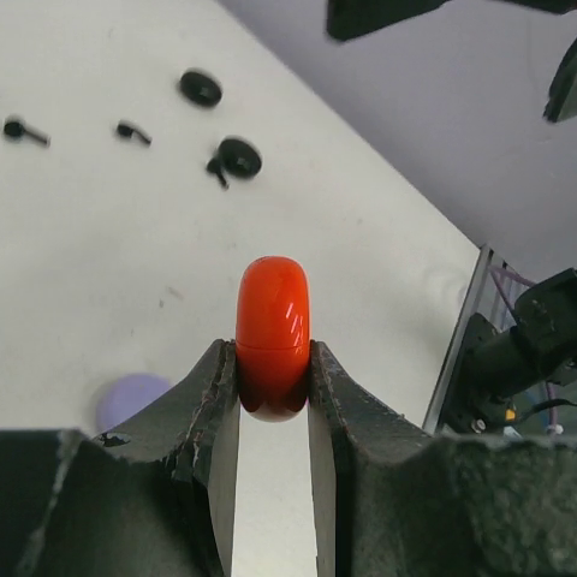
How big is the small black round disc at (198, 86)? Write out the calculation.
Real span ≈ 4.7 cm
Edges: (185, 73), (215, 103)
Apparent span = √((215 - 185)² + (103 - 73)²) = 42 px
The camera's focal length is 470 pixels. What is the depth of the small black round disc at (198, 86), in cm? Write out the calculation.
Depth = focal length × real span / apparent span = 470 × 4.7 / 42 = 52.6 cm
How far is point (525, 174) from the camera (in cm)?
68.7
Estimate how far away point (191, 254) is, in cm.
39.2
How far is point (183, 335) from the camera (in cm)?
34.2
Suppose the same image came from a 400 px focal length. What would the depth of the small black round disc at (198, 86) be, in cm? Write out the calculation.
Depth = focal length × real span / apparent span = 400 × 4.7 / 42 = 44.8 cm
